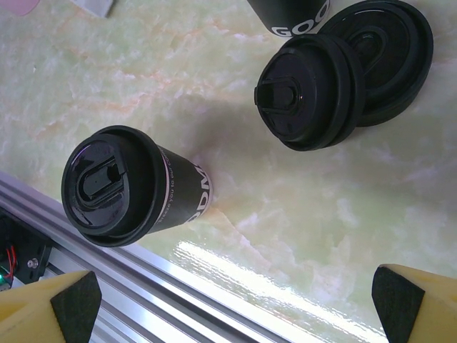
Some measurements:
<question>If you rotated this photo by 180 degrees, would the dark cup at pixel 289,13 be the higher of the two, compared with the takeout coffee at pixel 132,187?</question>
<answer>no</answer>
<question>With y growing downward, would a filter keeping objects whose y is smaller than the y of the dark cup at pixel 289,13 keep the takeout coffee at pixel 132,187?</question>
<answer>no</answer>
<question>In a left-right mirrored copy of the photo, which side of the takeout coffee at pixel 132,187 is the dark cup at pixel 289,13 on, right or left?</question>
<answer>left</answer>
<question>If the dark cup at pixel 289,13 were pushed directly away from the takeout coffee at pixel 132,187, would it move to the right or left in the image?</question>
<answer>right</answer>
